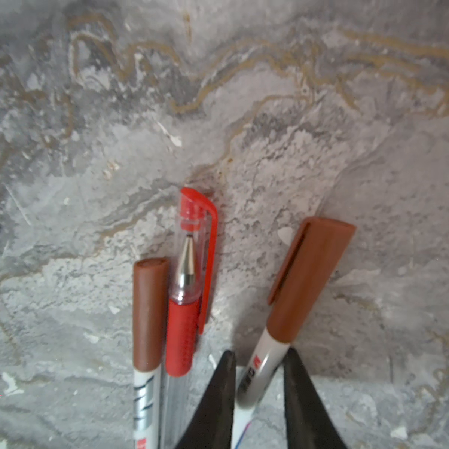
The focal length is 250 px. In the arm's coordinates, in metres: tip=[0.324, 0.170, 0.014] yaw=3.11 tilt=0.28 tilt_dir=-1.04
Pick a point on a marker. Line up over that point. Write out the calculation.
Marker: pixel (254, 382)
Where the gripper would land: (263, 364)
Gap right in the picture ~ 0.000 m
Gap up in the picture ~ 0.011 m, after correcting for the viewing angle (in raw pixels, the point is below the landing spot)
Picture right, in the arm's axes = (cos(yaw), sin(yaw)) = (cos(3.11), sin(3.11)) = (-1.000, 0.032)
Picture up, in the arm's axes = (-sin(yaw), cos(yaw)) = (-0.032, -1.000)
Move = gap right * picture right + gap up * picture up = 0.000 * (-1.000, 0.032) + 0.011 * (-0.032, -1.000) = (0.000, -0.011) m
Target = tip + move = (0.324, 0.170) + (0.000, -0.011) = (0.324, 0.159) m
Distance to move = sqrt(0.000**2 + (-0.011)**2) = 0.011 m
Lined up to begin with (within 0.02 m)? 0.011 < 0.02, so yes
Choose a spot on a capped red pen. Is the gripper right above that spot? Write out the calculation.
Capped red pen: pixel (189, 296)
Where the gripper would land: (263, 364)
Gap right in the picture ~ -0.027 m
Gap up in the picture ~ 0.027 m
Picture right, in the arm's axes = (cos(yaw), sin(yaw)) = (cos(3.11), sin(3.11)) = (-1.000, 0.032)
Picture up, in the arm's axes = (-sin(yaw), cos(yaw)) = (-0.032, -1.000)
Move = gap right * picture right + gap up * picture up = -0.027 * (-1.000, 0.032) + 0.027 * (-0.032, -1.000) = (0.026, -0.028) m
Target = tip + move = (0.324, 0.170) + (0.026, -0.028) = (0.350, 0.142) m
Distance to move = sqrt(0.026**2 + (-0.028)**2) = 0.038 m
Lined up (within 0.02 m)? 0.038 >= 0.02, so no
